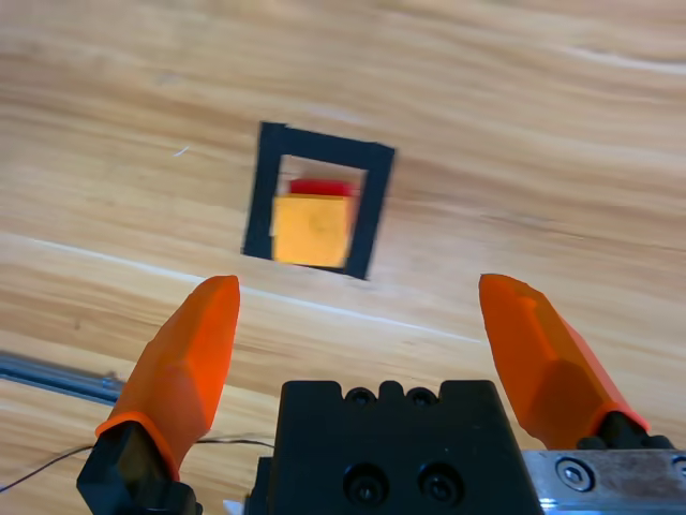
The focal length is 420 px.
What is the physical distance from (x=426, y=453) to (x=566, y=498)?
0.025 meters

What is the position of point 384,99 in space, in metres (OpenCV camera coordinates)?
(0.030, -0.119, 0.299)

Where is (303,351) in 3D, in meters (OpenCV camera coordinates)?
(-0.033, 0.071, 0.352)

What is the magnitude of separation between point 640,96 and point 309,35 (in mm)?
231

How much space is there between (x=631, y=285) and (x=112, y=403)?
0.436 meters

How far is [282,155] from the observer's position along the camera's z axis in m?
0.315

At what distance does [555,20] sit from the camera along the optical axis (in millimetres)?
277

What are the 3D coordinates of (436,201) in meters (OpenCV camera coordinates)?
(0.070, -0.048, 0.312)

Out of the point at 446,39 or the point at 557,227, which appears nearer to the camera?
the point at 446,39

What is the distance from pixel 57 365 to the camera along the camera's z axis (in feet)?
1.243

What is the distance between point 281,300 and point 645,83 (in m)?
0.303

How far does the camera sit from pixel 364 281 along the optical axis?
1.091 feet

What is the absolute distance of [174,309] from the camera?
35.4 centimetres

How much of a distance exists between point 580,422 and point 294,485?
0.230 feet

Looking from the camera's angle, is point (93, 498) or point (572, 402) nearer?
point (93, 498)

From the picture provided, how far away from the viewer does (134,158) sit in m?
0.327

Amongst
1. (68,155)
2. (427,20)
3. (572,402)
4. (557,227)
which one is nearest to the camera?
(572,402)

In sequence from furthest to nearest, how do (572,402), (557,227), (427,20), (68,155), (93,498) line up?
(68,155) > (557,227) > (427,20) > (572,402) > (93,498)

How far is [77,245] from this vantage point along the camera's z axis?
1.145ft

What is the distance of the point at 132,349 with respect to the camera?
0.367 metres

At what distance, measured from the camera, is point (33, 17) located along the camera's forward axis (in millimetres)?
309

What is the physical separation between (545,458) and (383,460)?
31 mm

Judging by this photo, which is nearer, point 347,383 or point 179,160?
point 179,160
